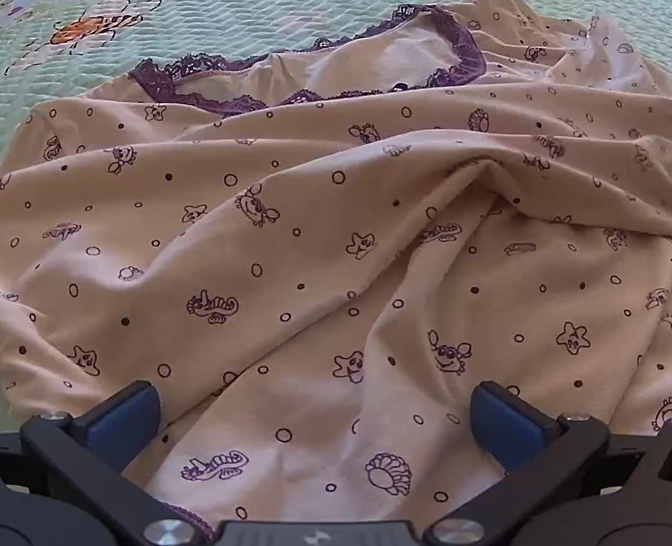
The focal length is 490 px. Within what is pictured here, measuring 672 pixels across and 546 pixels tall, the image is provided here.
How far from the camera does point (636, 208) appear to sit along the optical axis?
0.626 ft

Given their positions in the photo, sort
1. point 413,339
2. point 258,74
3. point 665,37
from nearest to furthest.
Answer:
point 413,339 → point 258,74 → point 665,37

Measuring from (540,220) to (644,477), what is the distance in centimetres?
13.8

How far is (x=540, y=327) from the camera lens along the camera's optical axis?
15.8 centimetres

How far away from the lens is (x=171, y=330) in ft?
0.503

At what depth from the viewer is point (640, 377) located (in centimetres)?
14.2

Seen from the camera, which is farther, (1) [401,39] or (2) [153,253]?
(1) [401,39]

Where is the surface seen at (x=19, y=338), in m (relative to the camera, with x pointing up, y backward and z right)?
(-0.022, -0.139, -0.105)

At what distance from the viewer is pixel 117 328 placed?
150mm

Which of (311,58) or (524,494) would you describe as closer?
(524,494)

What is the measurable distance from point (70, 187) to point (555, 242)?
0.652 ft

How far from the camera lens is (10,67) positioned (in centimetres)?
35.4

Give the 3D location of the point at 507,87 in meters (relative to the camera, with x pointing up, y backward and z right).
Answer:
(0.098, -0.238, 0.092)

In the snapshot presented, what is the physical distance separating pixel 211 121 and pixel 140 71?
76 millimetres

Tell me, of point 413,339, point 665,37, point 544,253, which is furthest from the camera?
point 665,37

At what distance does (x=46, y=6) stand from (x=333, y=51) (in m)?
0.522

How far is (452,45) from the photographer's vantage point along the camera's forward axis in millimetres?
322

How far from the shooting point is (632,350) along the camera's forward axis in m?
0.146

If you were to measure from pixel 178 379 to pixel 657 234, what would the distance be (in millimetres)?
206

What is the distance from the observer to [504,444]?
11.1cm

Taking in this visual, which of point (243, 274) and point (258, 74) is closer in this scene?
point (243, 274)

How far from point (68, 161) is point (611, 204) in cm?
23.5

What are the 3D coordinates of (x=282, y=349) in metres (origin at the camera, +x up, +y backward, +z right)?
(-0.024, -0.151, -0.017)
